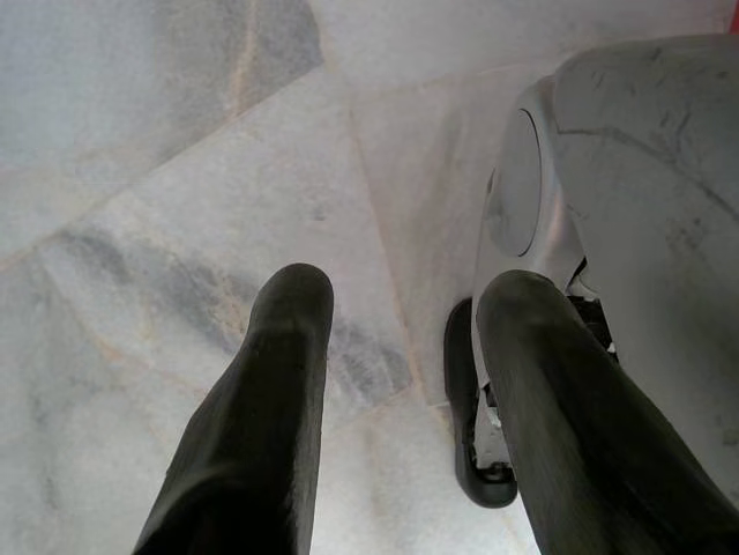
Operator: Does point (685,293) lie farther from the camera than point (57,207)?
Robot: No
Operator: Does point (536,512) lie farther from the camera than point (199,256)?
Robot: No
Operator: Guess how far point (437,296) is from the lens.
Robot: It's about 496 millimeters away.
Operator: If I'm looking through this camera, how far away is point (226,53)?
Robot: 496 millimeters.
Operator: Compute the depth of point (468,190) in camera coordinates.
Robot: The depth is 491 millimeters.
Operator: How long would a straight line from point (57,207) to point (685,293) be?
Robot: Around 575 millimeters.
Operator: need distance point (199,256) to point (437,296)
Robot: 256 millimeters or so.
